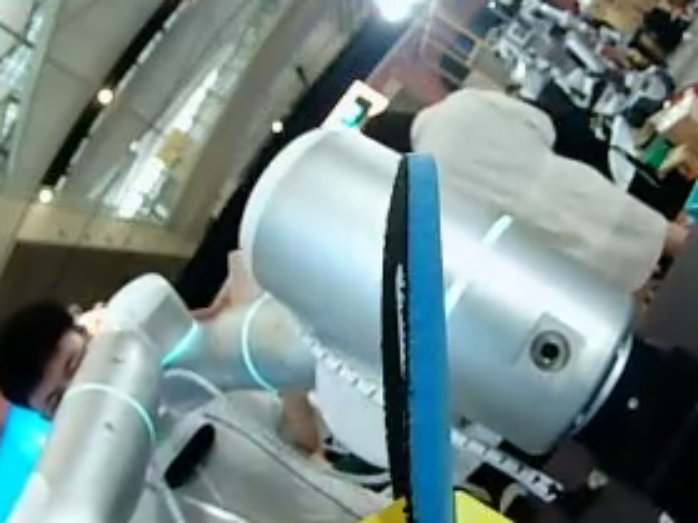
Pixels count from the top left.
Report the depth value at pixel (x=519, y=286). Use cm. 21.3 centimeters.
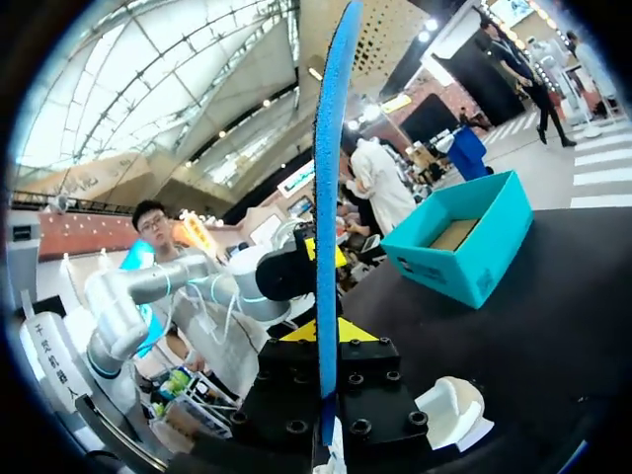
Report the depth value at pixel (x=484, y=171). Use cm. 236.9 centimeters.
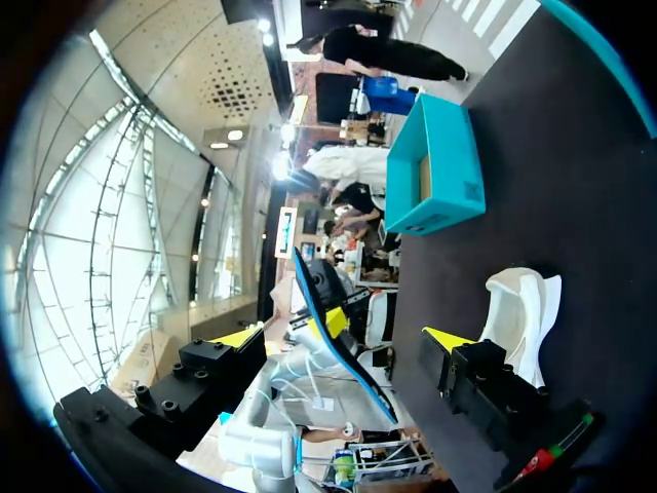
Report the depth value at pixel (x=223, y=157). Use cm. 550.5 centimeters.
